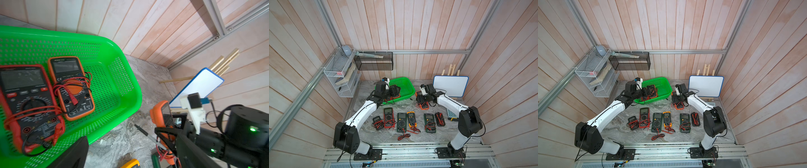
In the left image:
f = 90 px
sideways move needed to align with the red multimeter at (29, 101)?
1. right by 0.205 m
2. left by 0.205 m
2. left by 0.205 m
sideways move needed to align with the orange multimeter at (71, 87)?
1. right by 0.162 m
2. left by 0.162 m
2. left by 0.162 m
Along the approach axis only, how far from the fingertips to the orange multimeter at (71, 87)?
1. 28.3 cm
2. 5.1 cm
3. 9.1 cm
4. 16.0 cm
4. 16.0 cm
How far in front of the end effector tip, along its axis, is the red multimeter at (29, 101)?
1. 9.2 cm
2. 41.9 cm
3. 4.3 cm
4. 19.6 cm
1. 9.2 cm
